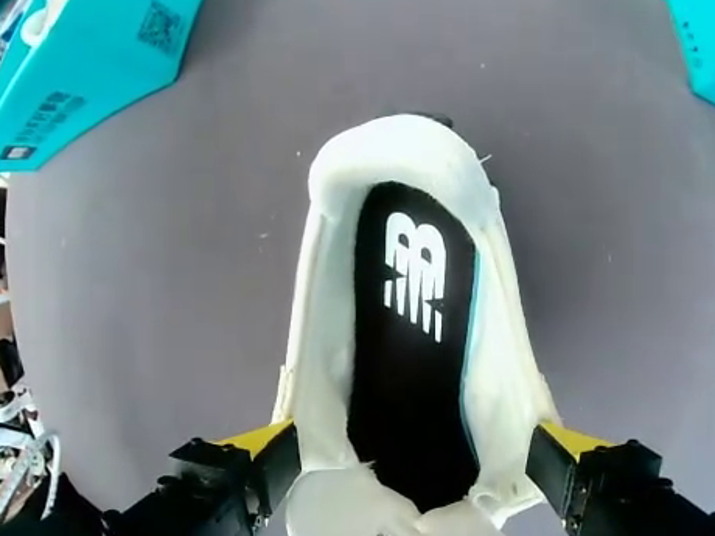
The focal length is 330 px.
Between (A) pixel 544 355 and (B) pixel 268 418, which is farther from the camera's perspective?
(B) pixel 268 418

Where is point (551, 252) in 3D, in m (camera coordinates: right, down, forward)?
(0.112, -0.012, 0.168)

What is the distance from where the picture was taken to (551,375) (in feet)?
0.58

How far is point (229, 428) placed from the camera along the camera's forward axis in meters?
0.24

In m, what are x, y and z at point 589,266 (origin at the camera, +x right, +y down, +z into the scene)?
(0.140, -0.005, 0.163)

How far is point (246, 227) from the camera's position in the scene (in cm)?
20.9

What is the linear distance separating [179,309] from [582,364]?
0.30 m

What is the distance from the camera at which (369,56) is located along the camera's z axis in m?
0.18

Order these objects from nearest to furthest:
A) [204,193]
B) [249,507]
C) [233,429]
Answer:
[249,507]
[204,193]
[233,429]

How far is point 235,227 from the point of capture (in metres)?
0.21

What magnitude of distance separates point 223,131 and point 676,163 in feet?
1.05

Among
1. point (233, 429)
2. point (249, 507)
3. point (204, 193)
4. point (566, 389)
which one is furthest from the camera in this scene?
point (233, 429)

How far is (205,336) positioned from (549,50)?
31.4 cm

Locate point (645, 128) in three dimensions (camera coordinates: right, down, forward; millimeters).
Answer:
(184, -105, 141)

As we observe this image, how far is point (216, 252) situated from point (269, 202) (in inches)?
2.11

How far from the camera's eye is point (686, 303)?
0.14 meters

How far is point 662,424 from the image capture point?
0.505 ft

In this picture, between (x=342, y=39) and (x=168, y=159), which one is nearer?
(x=342, y=39)

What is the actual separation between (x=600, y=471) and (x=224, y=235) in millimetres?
233

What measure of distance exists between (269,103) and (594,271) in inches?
9.29

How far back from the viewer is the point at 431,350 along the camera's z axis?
0.479 ft

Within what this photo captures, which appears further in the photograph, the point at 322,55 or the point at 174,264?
the point at 174,264

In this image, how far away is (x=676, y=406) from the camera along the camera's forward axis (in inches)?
5.90
